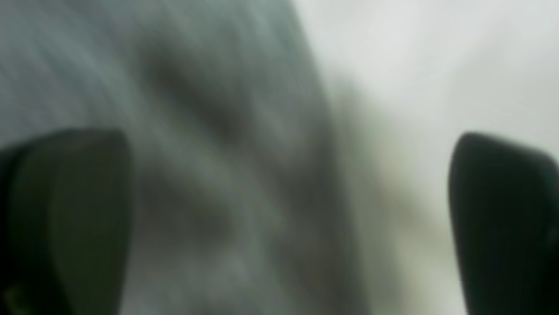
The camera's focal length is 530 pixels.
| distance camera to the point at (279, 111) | 15.6 cm |
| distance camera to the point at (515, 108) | 15.9 cm |
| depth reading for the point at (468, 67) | 16.2 cm |
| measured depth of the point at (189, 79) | 15.2 cm |
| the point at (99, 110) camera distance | 15.0 cm |
